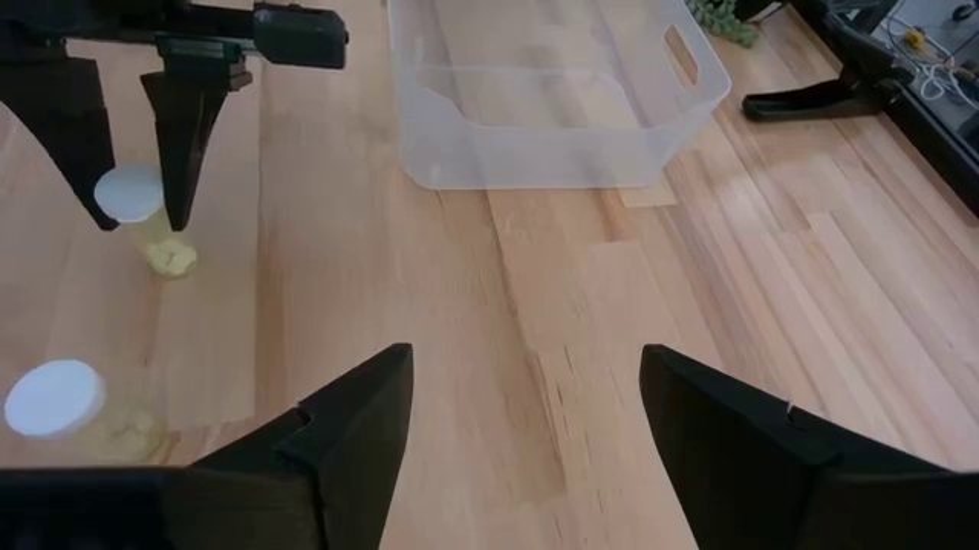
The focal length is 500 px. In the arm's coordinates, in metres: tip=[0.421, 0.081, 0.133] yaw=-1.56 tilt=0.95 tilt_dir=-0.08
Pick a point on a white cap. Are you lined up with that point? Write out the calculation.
White cap: at (55, 397)
Where the gripper would land if lowered straight down: (470, 488)
Error right in the image ≈ -0.148 m
Error up in the image ≈ 0.013 m
Image right, in the arm's axes = (cos(yaw), sin(yaw)) = (cos(-1.56), sin(-1.56)) = (0.011, -1.000)
Image up, in the arm's axes = (-sin(yaw), cos(yaw)) = (1.000, 0.011)
Move = error right * image right + error up * image up = -0.148 * (0.011, -1.000) + 0.013 * (1.000, 0.011) = (0.011, 0.148) m
Target = tip + move = (0.421, 0.081) + (0.011, 0.148) = (0.432, 0.229) m
Distance to move = sqrt(0.011^2 + 0.148^2) = 0.148 m
Lined up (within 0.02 m)? 0.148 >= 0.02, so no
